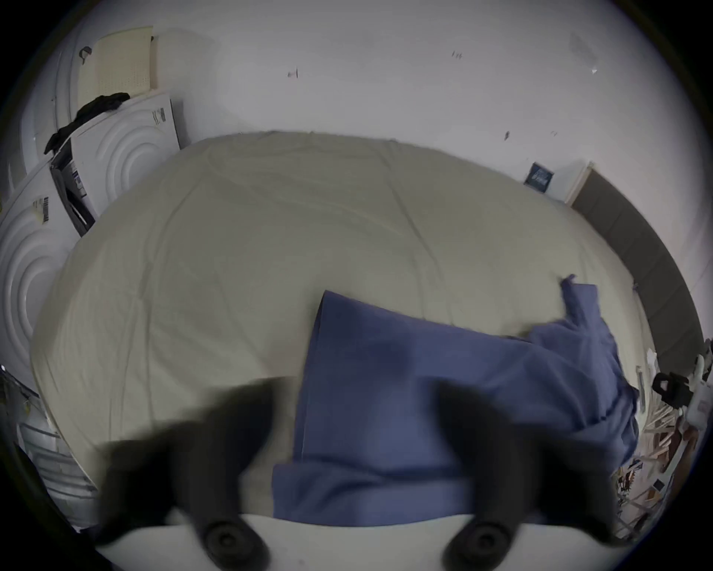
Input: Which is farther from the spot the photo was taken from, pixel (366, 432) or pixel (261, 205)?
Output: pixel (261, 205)
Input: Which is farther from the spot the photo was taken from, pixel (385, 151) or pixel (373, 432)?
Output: pixel (385, 151)
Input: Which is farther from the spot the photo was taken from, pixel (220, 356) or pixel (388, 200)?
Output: pixel (388, 200)
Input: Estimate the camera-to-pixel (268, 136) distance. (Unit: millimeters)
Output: 424
